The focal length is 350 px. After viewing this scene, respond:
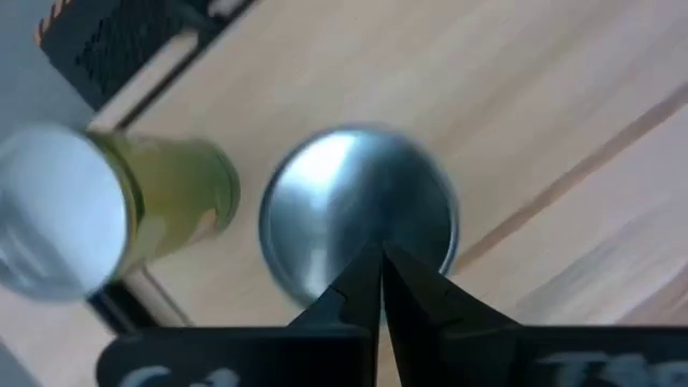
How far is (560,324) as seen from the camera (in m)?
0.257

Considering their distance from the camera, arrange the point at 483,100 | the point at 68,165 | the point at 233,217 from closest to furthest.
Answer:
the point at 68,165, the point at 483,100, the point at 233,217

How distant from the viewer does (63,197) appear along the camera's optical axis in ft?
0.420

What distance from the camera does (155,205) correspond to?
141mm

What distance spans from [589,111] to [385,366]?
0.226 m

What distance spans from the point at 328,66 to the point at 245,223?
0.112 m

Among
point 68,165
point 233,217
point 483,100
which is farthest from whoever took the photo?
point 233,217

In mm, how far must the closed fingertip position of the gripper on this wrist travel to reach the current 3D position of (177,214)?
99

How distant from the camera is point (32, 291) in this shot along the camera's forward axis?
0.134m

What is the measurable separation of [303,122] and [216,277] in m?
0.119

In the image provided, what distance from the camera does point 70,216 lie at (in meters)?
0.128

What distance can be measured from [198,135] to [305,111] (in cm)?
7.2

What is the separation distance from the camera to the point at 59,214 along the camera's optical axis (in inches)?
5.07

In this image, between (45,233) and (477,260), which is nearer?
(45,233)

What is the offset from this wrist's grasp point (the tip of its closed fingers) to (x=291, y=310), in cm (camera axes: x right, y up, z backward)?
(-4.7, -5.6, -12.1)

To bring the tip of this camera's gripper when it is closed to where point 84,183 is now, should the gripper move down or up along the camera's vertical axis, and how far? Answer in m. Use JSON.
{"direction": "up", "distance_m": 0.024}

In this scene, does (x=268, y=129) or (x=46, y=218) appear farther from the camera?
(x=268, y=129)

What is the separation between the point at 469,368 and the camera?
0.156 ft

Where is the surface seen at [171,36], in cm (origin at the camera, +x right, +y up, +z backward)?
(-11.8, 10.8, -23.1)

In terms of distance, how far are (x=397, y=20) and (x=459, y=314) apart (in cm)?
18.6

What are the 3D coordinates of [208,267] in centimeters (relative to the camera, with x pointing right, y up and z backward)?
(-9.3, -4.7, -23.3)

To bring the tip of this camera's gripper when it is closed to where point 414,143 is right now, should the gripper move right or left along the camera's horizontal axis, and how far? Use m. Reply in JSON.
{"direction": "right", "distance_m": 0.030}

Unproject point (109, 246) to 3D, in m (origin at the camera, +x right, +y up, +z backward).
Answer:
(-0.088, -0.018, -0.128)

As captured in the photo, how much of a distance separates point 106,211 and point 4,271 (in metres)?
0.052

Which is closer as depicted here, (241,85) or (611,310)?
(241,85)

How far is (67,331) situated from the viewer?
0.299 metres

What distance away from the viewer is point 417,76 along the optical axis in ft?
0.667
